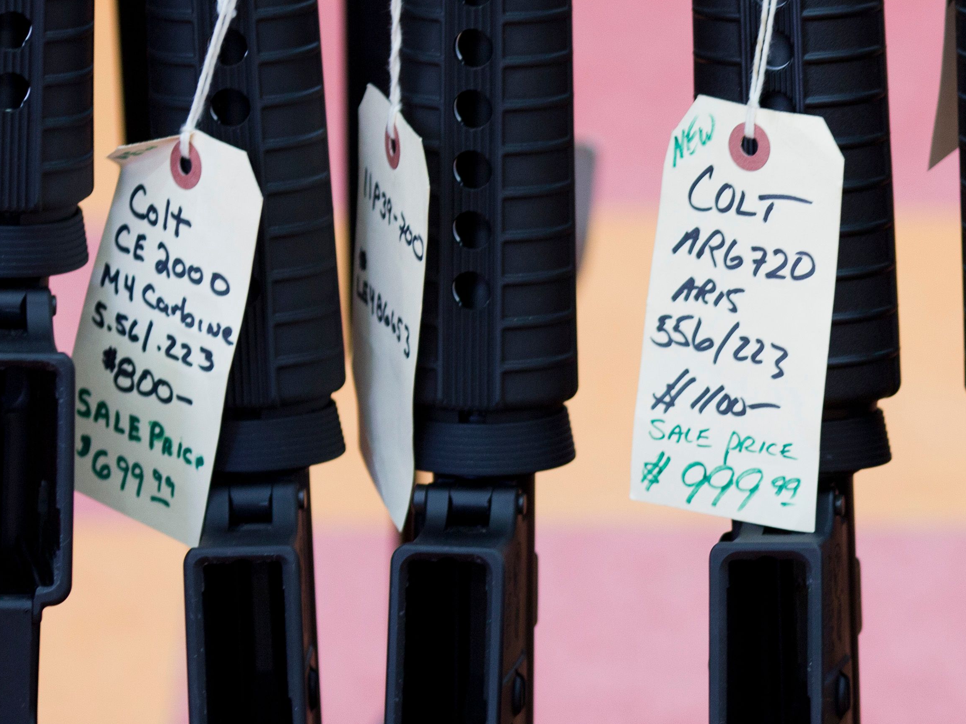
Does the gap between the lens and the paper price tag at pixel (390, 292) exceed 0.62 m?
=> Yes
If I'm looking through this camera, how far away is the ribbed polymer handguard at pixel (496, 158), in metres?
=> 1.25 m
How far does the surface at (164, 202) lie from the point of view of this shot, in metres?
=> 1.26 m
What's the z-distance of the surface at (264, 705) from the camera, in metres?
=> 1.28 m
Taking depth into account, what's the distance between the ribbed polymer handguard at pixel (496, 158) and the paper price tag at pixel (390, 292), in metres?
=> 0.05 m
Taking depth into account, what's the distance between the surface at (738, 200) and the surface at (164, 202), in metres?
=> 0.16 m
what depth is the surface at (258, 240) at
Answer in metres.
=> 1.26 m
Roughly how far is the surface at (258, 240) from the surface at (264, 705) in the actual scene, in metres?
=> 0.13 m
